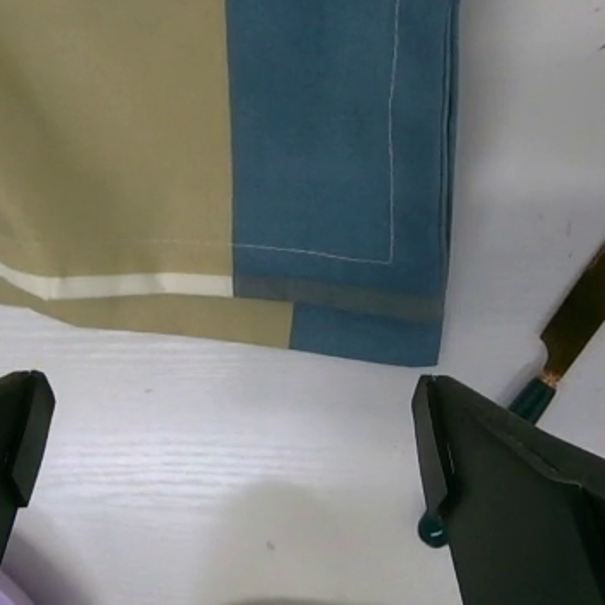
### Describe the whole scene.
A folded cloth with tan and blue sections lies on a white surface with a faint wood-grain look. To its right is a green-handled knife with a gold-toned blade, and two black gripper fingers reach in from the lower left and right. A bit of something light purple shows in the bottom left corner.

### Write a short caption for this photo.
Folded tan and blue cloth on a white surface

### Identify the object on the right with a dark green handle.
It is a knife with a gold-toned blade, partly hidden behind the gripper finger.

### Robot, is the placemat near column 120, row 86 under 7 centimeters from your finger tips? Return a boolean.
False

